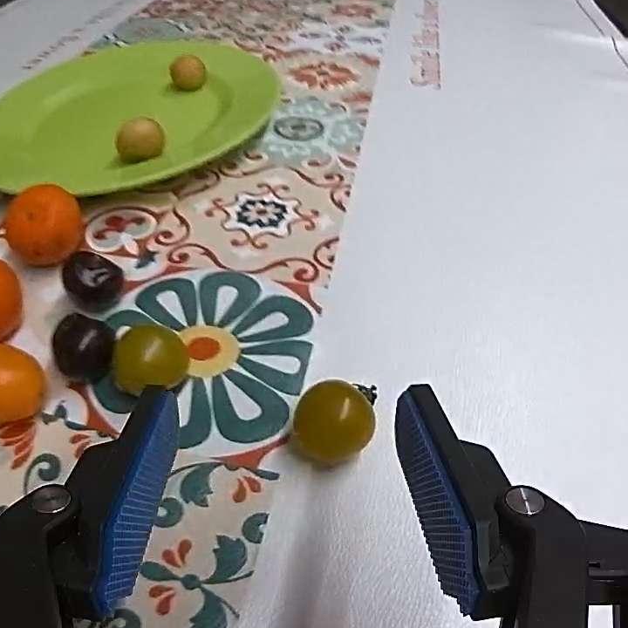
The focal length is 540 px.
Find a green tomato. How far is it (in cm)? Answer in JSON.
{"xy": [150, 353], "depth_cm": 18.5}
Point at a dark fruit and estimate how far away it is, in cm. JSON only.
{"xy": [83, 345], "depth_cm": 19.1}
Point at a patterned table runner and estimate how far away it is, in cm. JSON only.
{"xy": [228, 251], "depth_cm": 25.8}
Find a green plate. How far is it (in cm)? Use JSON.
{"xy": [53, 129], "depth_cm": 34.9}
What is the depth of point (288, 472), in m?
0.17
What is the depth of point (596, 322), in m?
0.22
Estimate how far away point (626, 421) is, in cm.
17.8
